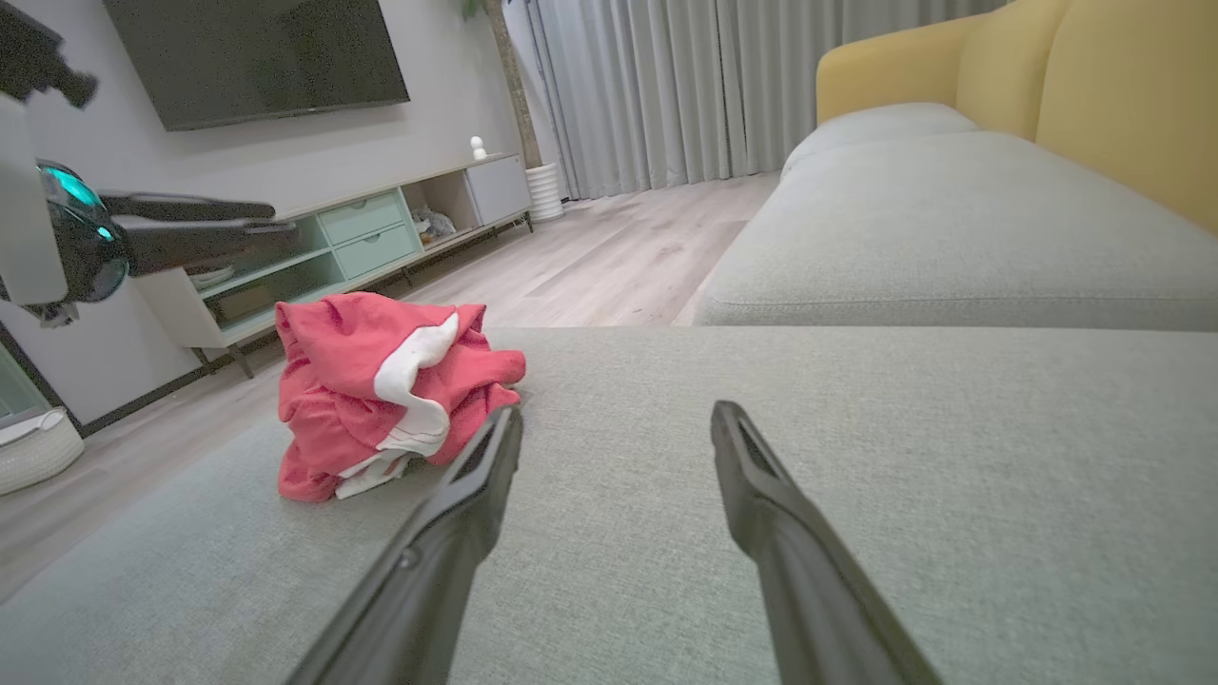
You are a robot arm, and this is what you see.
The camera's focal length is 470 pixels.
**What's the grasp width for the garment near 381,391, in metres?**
0.11 m

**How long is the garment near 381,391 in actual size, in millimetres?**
161 mm

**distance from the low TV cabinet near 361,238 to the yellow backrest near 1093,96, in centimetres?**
238 cm

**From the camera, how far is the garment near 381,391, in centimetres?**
25 cm

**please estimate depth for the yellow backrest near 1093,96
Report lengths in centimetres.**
81 cm

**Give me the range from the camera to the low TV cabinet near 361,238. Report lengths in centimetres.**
209 cm

